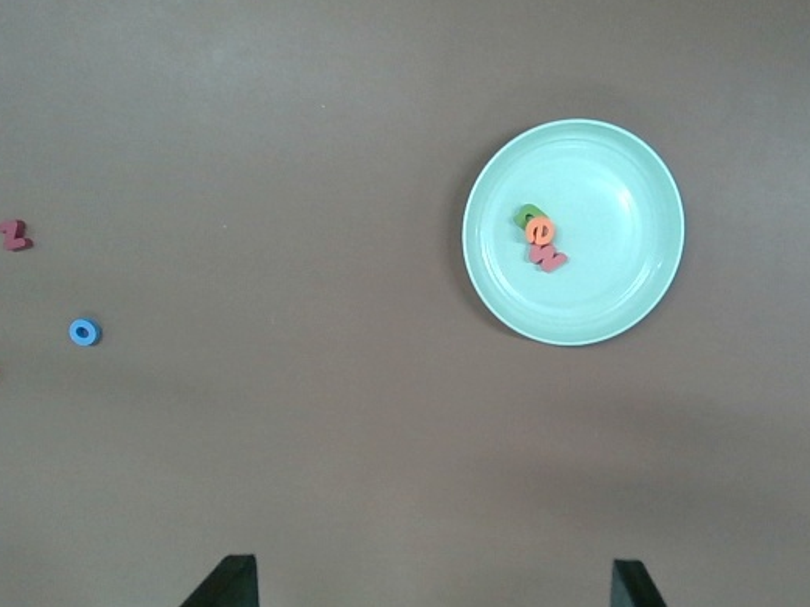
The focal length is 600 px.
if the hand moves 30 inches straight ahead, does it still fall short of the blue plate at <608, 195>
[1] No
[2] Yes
1
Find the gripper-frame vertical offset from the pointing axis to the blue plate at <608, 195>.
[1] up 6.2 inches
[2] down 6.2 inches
1
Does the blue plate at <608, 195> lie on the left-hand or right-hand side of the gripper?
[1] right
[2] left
1
